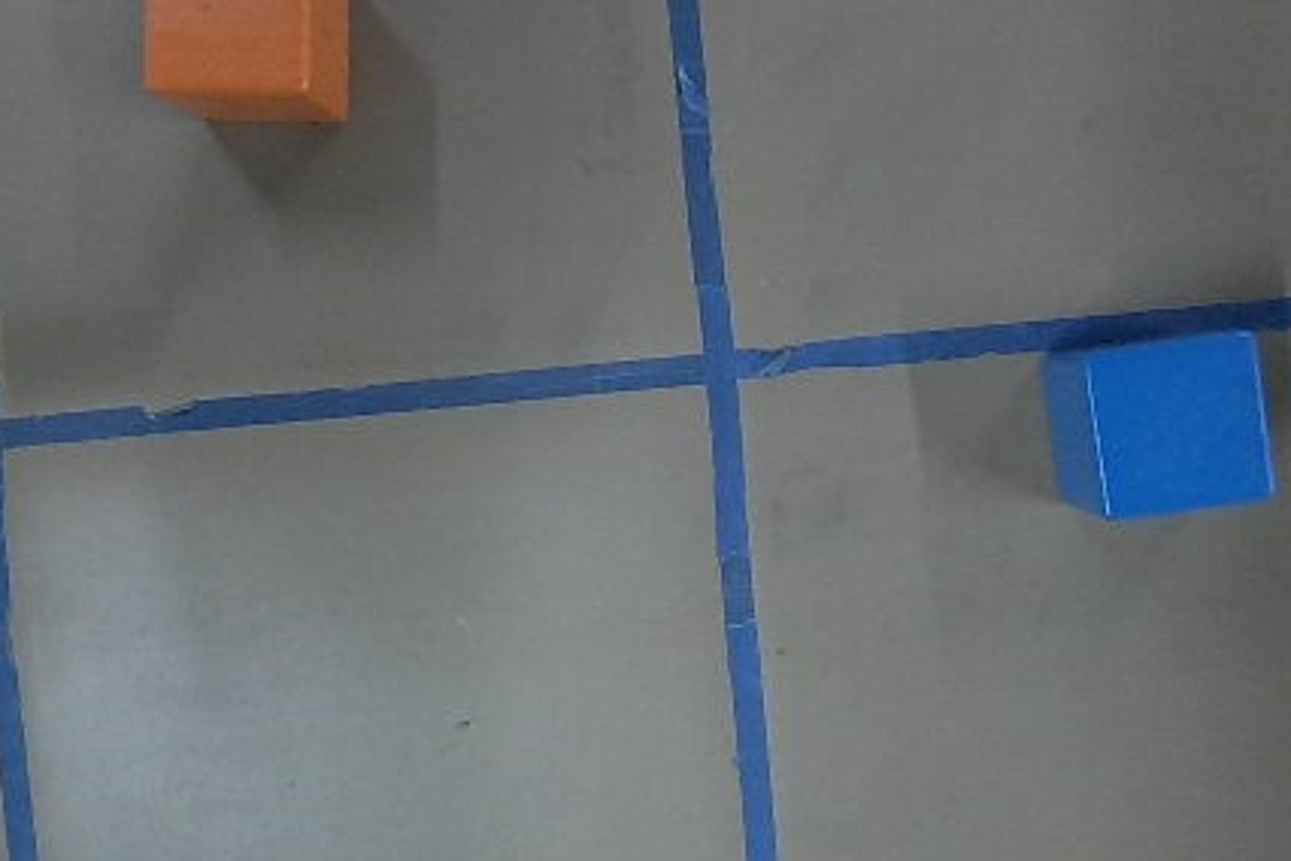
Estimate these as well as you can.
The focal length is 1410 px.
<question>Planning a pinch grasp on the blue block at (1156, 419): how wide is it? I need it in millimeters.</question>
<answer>62 mm</answer>
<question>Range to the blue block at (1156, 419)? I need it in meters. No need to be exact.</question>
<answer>0.40 m</answer>
